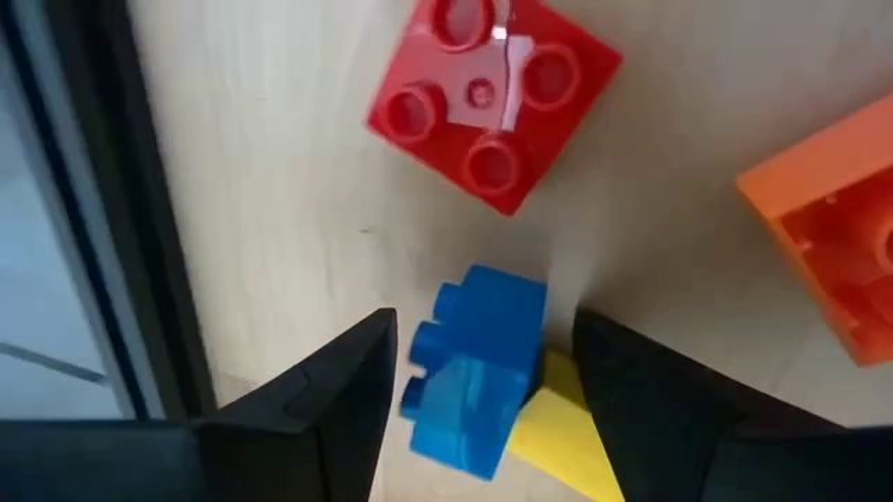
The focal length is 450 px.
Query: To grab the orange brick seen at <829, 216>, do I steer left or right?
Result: right
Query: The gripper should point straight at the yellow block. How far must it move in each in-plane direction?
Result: The offset is 0.014 m to the right and 0.016 m down.
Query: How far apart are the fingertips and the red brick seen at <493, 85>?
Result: I'd put it at 0.059 m.
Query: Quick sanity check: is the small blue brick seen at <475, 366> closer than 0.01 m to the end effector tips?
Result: no
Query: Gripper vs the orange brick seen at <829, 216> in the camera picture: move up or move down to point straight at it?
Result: Up, in the camera frame.
